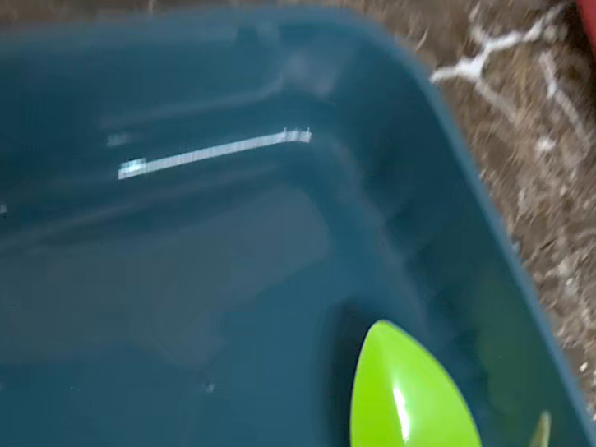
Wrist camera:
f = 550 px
1. How far is the surface at 2,271 from where the picture was taken (mm)? A rough figure will do. Number only.
246
2. closer one? the surface at 335,144 / the surface at 552,444
surface at 552,444
3. How far does the camera sit from the surface at 410,152 (mm)? A rough figure will do. Number only.
260
4. Tell me the distance from the viewpoint to the surface at 153,113. Report lengths in mm. A rough figure will do. Number only.
250
5. how far away is the surface at 214,339 from the camera in this shot
Report lengths in mm. A rough figure will do. Number only.
255
6. Quick one: depth of the surface at 249,127 (mm)? A rough figure will do. Number only.
278
